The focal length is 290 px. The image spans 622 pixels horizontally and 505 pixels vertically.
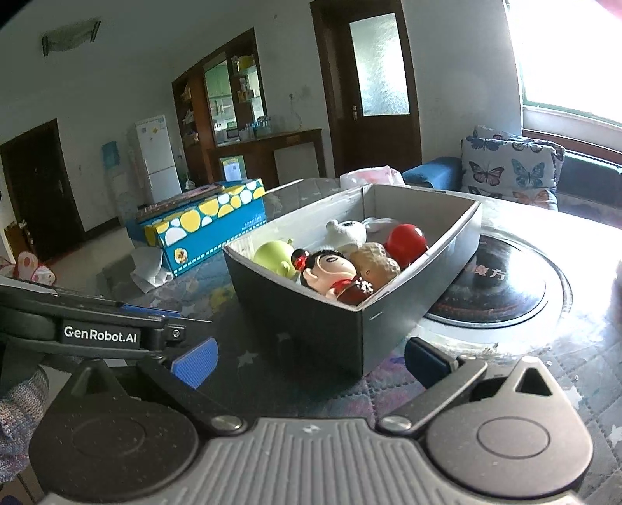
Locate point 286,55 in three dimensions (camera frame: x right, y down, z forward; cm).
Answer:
(-24.5, -210.0, 226.5)

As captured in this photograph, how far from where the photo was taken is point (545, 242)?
0.35m

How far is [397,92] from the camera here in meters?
2.12

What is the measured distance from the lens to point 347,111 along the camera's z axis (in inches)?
94.47

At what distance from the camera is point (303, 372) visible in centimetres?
22.8

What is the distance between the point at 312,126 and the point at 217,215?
2.41m

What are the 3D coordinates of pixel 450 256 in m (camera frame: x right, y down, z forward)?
(0.139, -0.013, 0.267)

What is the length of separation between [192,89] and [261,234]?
452.9 cm

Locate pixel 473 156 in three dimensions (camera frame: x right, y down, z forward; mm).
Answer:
(941, -655, 1395)

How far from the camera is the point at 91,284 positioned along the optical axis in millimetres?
443

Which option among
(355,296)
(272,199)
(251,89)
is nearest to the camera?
(355,296)

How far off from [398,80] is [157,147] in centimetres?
333.6

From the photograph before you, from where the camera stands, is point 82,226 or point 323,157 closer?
point 323,157

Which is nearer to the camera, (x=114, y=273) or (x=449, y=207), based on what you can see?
(x=449, y=207)

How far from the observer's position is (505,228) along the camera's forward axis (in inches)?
16.10

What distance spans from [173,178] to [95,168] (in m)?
1.31

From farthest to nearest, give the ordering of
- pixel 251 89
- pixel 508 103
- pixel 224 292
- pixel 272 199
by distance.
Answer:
pixel 251 89 > pixel 508 103 > pixel 272 199 > pixel 224 292

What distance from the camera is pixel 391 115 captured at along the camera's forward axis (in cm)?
213.3

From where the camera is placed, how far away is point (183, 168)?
4.10 m

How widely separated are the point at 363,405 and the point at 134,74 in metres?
5.09

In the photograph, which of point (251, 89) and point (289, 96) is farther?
point (251, 89)

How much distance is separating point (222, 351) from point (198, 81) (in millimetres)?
4608

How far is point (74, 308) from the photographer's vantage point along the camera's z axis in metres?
0.08
